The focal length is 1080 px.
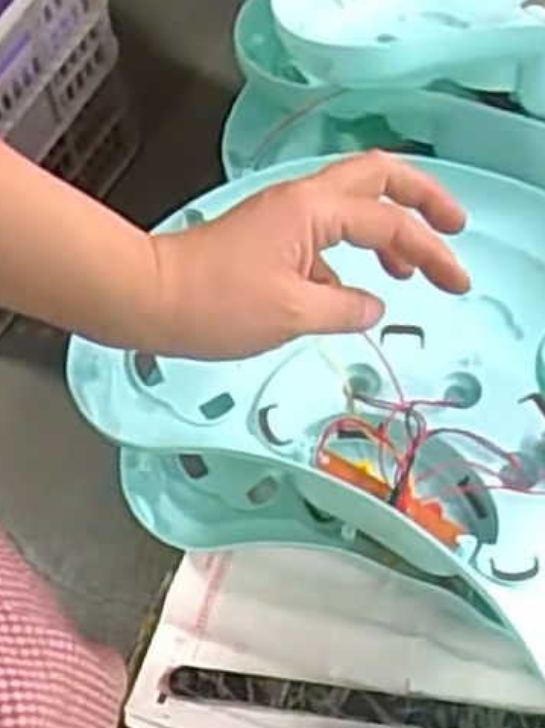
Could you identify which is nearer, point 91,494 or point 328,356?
point 328,356

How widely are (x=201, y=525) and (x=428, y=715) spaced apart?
0.488 ft

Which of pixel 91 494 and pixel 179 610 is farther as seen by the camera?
pixel 91 494

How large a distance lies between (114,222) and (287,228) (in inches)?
2.54

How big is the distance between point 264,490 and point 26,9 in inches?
32.80

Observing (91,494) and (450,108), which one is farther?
(91,494)

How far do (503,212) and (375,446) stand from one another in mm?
139

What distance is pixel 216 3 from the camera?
176.9cm

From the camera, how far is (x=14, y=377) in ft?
4.669

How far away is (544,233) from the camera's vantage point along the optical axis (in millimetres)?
571

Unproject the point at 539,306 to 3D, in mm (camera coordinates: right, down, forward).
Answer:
(138, -29, 569)

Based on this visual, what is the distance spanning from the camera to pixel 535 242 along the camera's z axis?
1.876ft

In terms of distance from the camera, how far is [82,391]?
1.674ft

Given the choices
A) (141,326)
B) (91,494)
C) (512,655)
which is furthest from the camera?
(91,494)

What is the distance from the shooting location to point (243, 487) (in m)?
0.565

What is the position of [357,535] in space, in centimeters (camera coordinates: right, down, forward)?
(4.2, 8.5, 52.8)

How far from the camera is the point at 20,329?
1416 millimetres

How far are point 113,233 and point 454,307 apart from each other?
22.6cm

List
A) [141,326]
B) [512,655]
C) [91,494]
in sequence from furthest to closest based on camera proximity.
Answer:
[91,494]
[512,655]
[141,326]

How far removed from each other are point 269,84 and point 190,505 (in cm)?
22.7

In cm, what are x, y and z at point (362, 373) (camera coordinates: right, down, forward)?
(4.5, 0.5, 54.7)

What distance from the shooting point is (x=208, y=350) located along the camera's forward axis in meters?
0.428

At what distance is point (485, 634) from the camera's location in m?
0.542
